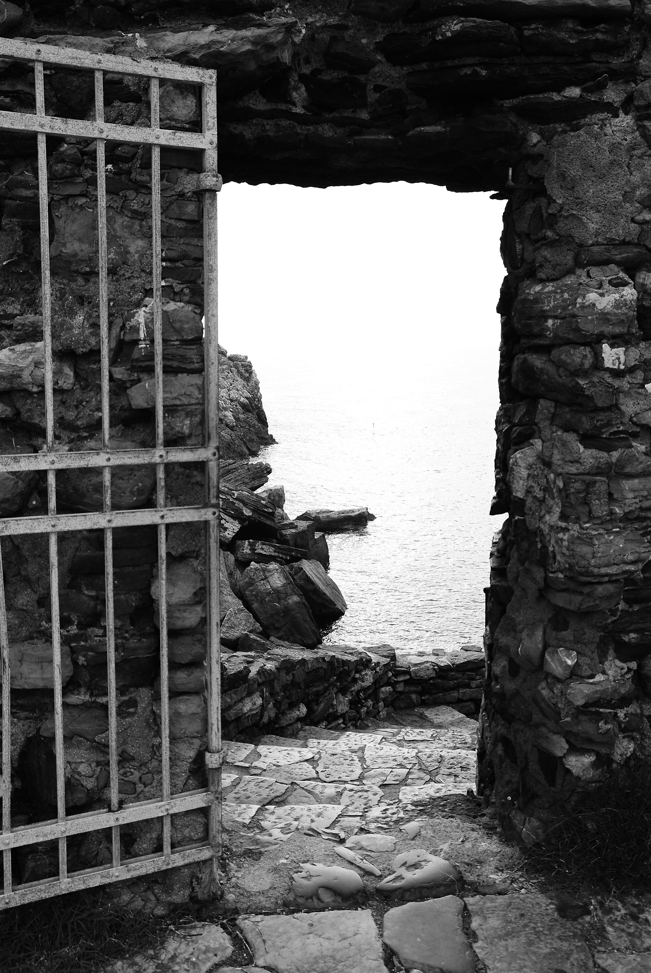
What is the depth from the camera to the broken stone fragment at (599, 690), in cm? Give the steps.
Opposite edges: (566, 696), (631, 685)
True size across the view ≈ 19.8 cm
Size in the image = sqrt((631 - 566)^2 + (696 - 685)^2) = 66 px
Focal length ≈ 890 px
Distance from the camera = focal length * true size / size in the image = 890 * 19.8 / 66 = 267.0 cm
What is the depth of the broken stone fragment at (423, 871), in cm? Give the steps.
Opposite edges: (375, 887), (461, 877)
True size across the view ≈ 25.3 cm
Size in the image = sqrt((461 - 375)^2 + (887 - 877)^2) = 87 px
Distance from the camera = focal length * true size / size in the image = 890 * 25.3 / 87 = 258.8 cm
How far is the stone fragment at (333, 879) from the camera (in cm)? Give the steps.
Opposite edges: (292, 883), (365, 887)
True size across the view ≈ 21.0 cm
Size in the image = sqrt((365 - 292)^2 + (887 - 883)^2) = 73 px
Distance from the camera = focal length * true size / size in the image = 890 * 21.0 / 73 = 256.0 cm
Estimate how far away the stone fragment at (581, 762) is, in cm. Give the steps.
Opposite edges: (562, 761), (603, 761)
True size across the view ≈ 12.5 cm
Size in the image = 603 - 562 = 41 px
Distance from the camera = focal length * true size / size in the image = 890 * 12.5 / 41 = 271.3 cm
